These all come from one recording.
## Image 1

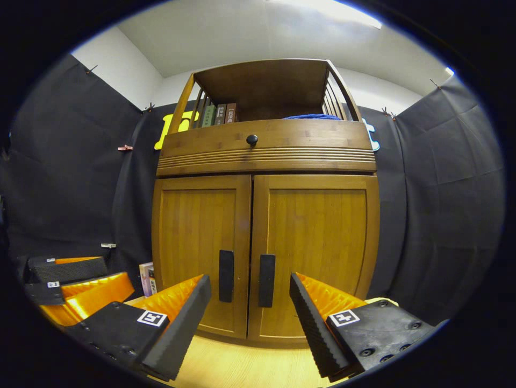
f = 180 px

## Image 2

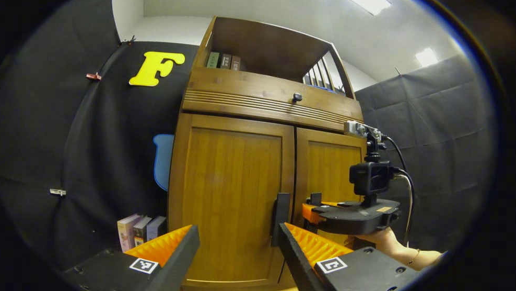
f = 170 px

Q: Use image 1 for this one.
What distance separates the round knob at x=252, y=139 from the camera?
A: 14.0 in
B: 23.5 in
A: A
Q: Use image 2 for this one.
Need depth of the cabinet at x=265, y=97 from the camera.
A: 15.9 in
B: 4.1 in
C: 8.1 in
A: A
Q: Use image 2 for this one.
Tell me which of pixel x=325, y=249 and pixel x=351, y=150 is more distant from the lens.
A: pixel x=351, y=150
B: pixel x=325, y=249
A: A
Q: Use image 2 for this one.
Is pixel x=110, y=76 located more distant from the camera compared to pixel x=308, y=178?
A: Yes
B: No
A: A
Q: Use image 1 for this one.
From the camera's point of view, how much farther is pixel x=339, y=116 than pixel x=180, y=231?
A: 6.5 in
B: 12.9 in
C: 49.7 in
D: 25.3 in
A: A
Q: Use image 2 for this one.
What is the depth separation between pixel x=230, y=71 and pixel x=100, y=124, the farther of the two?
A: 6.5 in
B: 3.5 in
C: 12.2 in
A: A
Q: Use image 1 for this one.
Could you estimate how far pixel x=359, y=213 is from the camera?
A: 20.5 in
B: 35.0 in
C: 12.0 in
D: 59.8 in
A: C
